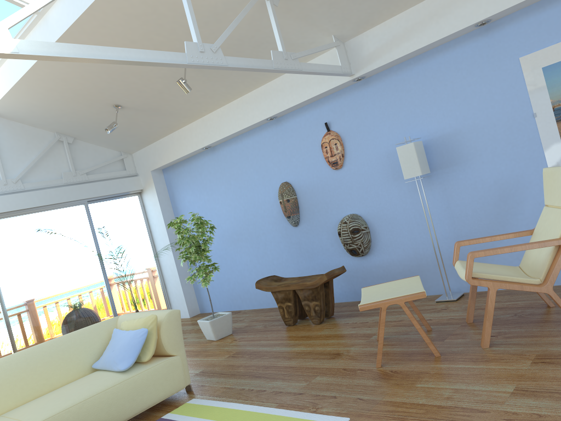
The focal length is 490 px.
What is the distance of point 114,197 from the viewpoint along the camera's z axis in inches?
275

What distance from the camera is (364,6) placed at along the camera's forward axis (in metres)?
4.12

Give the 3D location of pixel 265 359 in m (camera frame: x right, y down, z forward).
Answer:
(-0.12, 1.24, 4.05)

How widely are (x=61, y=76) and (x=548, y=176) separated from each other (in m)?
4.71

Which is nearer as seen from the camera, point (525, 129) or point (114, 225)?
point (525, 129)

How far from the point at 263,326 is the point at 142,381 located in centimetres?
204

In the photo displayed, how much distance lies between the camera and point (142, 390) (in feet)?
11.1

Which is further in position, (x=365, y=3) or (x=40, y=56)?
(x=365, y=3)

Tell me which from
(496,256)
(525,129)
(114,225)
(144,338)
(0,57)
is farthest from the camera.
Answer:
(114,225)

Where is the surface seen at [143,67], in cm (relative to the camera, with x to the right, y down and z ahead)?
(-141, -147, 501)

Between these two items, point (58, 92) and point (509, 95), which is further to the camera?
point (58, 92)

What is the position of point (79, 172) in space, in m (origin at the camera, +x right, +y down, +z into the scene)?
(-2.74, -0.52, 6.62)

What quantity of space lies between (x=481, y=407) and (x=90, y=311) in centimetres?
534

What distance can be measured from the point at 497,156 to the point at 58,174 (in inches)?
210

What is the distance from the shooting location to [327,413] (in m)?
2.75

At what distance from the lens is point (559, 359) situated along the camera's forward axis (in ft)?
8.68

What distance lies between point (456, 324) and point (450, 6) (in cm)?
252

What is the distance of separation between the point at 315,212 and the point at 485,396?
3.20 metres

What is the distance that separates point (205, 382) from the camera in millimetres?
3881

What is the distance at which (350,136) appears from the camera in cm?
498

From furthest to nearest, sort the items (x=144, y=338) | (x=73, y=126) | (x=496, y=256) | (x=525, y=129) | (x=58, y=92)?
(x=73, y=126)
(x=58, y=92)
(x=496, y=256)
(x=525, y=129)
(x=144, y=338)

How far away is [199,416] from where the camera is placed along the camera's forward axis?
3161mm

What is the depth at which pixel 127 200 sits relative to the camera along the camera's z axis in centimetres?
716
